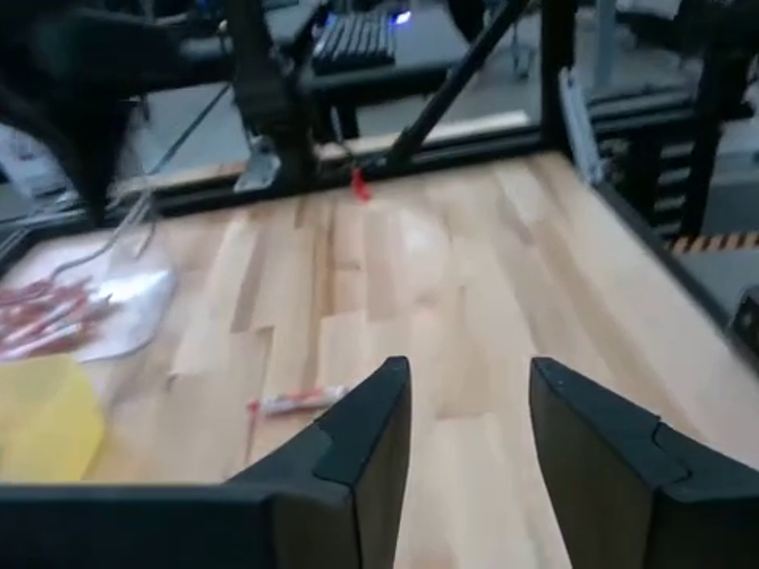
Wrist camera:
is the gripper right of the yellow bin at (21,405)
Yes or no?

Yes

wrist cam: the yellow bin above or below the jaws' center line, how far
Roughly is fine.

Down by 0.16 m

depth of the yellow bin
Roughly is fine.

Approximately 0.39 m

